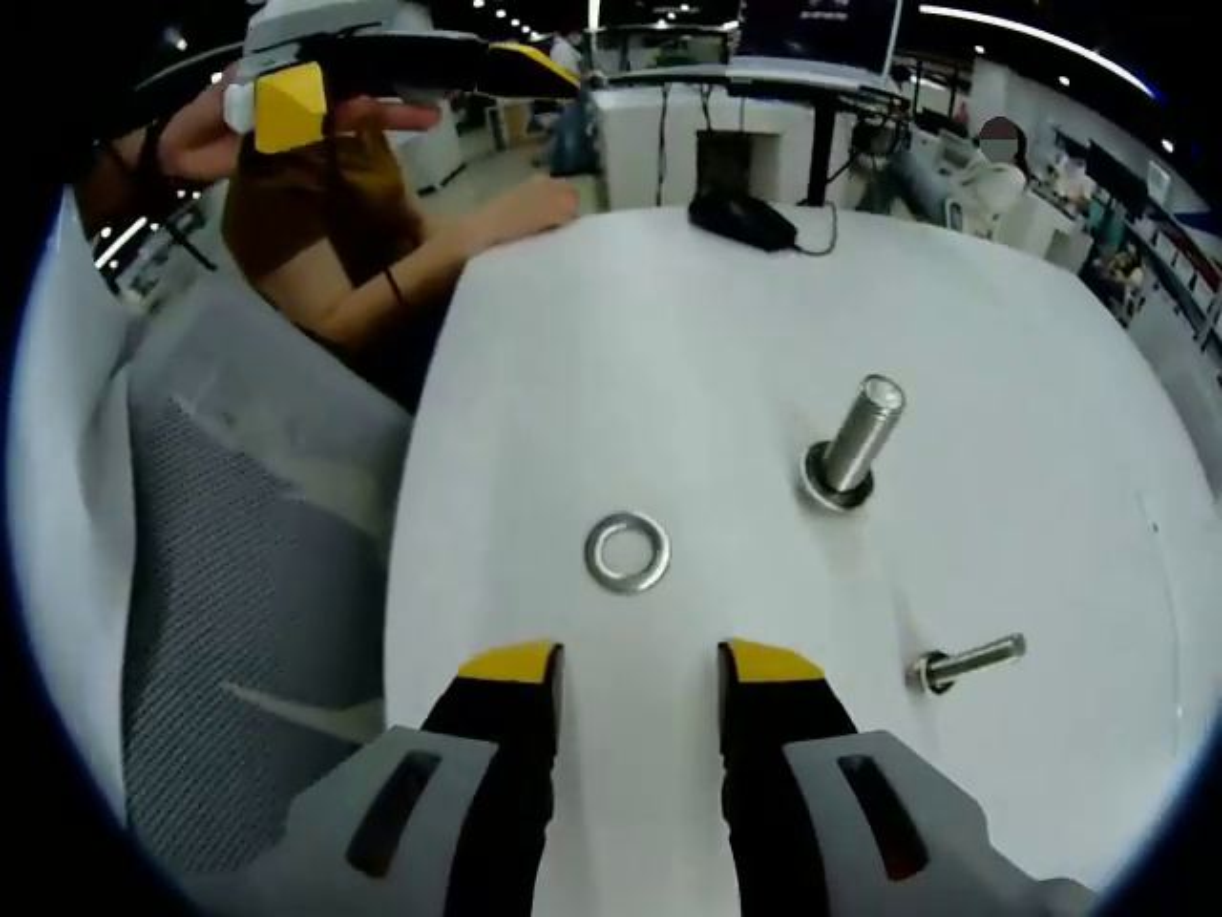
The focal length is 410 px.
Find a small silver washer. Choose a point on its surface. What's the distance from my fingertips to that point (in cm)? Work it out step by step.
Where the fingertips would meet: pixel (638, 651), depth: about 12.5 cm
Small silver washer: pixel (625, 583), depth: about 15.9 cm
Ahead = object depth - fingertip depth = 15.9 - 12.5 = 3.4 cm
Right of the fingertips: about -0.5 cm
Down from the fingertips: about -1.4 cm
Straight-line distance = sqrt(ahead^2 + right^2 + down^2) = sqrt(3.4^2 + (-0.5)^2 + (-1.4)^2) = 3.7 cm
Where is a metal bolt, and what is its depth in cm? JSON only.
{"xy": [837, 478], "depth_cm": 15.5}
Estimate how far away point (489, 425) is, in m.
0.22
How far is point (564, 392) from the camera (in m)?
0.23
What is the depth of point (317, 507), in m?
0.17
